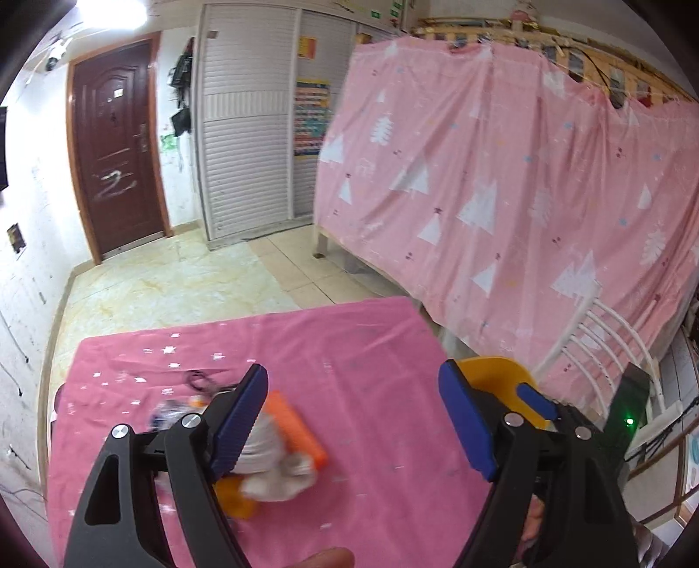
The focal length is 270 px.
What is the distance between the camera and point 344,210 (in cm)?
154.8

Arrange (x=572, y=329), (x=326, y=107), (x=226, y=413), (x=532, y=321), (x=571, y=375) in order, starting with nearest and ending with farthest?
(x=226, y=413) → (x=572, y=329) → (x=571, y=375) → (x=532, y=321) → (x=326, y=107)

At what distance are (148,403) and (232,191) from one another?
195.4cm

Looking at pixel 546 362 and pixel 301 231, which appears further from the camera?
pixel 301 231

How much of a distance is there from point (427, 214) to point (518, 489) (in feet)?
4.116

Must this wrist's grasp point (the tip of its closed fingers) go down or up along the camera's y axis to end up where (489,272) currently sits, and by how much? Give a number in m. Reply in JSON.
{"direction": "up", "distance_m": 0.135}

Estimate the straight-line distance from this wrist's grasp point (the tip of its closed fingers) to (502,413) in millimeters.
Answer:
76

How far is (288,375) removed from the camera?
310mm

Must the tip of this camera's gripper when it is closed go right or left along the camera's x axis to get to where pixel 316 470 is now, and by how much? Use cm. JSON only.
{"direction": "left", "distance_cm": 3.3}

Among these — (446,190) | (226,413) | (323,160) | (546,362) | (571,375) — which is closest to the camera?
(226,413)

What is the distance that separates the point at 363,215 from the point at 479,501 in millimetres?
1420

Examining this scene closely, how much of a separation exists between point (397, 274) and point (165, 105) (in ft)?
7.741

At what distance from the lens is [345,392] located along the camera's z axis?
0.300 meters

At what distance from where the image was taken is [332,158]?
4.904ft

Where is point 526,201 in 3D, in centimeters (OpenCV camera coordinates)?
(66.5, -36.7, 81.4)

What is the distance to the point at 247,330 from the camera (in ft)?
1.171

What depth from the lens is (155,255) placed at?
1866mm

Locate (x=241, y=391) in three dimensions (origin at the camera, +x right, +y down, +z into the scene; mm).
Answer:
(-40, 34, 88)

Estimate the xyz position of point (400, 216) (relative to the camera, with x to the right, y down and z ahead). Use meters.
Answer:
(0.247, -0.407, 1.280)

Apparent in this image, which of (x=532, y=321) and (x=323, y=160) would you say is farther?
(x=323, y=160)

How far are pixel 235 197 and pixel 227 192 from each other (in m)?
0.083

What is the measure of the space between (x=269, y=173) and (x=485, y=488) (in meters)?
2.237

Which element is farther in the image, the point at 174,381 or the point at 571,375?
the point at 571,375

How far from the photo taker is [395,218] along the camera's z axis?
131.1 centimetres

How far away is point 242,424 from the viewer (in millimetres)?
82

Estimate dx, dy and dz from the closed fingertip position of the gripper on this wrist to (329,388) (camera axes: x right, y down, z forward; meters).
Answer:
(-0.025, 0.072, 0.172)

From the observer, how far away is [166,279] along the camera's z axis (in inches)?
64.26
